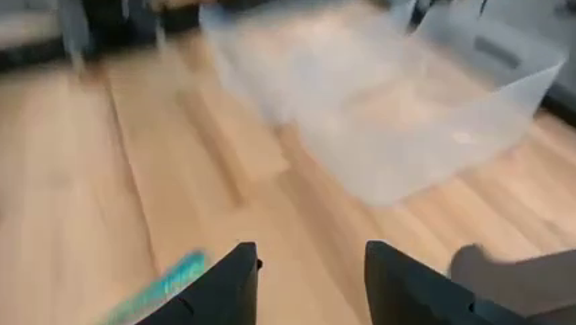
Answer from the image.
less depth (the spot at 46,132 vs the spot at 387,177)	spot at 387,177
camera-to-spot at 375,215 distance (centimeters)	34.6
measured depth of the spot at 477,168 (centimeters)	38.1
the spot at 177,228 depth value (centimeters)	34.3
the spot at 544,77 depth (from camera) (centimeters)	34.0
